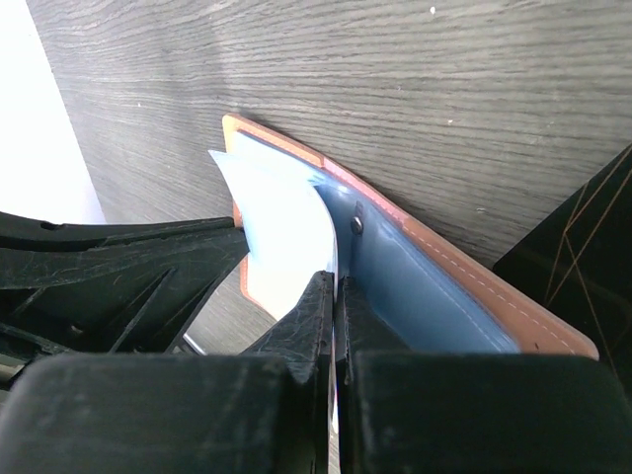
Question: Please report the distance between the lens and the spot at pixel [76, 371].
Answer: 0.04 meters.

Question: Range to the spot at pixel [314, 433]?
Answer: 0.06 meters.

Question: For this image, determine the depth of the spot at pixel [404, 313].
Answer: 0.13 meters.

